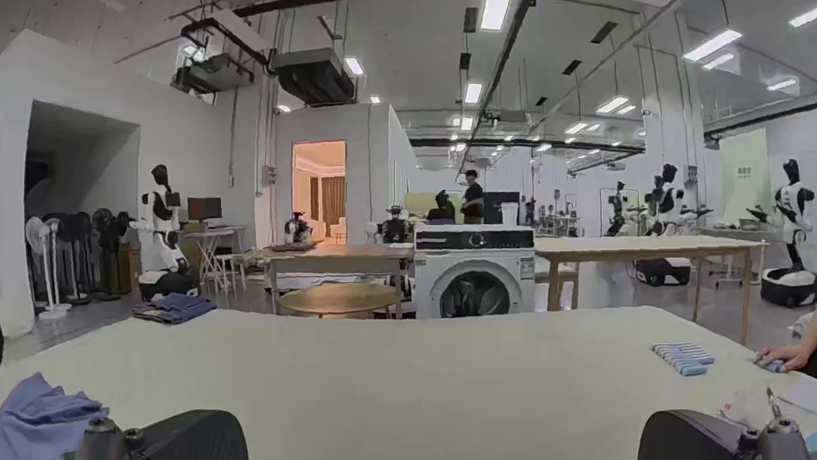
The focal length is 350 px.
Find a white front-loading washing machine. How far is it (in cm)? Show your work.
Pixel: (472, 270)
Edge pixels: (414, 271), (534, 271)
Apparent span = 534 − 414 = 120 px
Actual span ≈ 58.4 cm
Depth = focal length × actual span / apparent span = 350 × 58.4 / 120 = 170.3 cm
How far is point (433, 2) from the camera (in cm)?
586.8
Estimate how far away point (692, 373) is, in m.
0.616
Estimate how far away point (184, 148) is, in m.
4.586
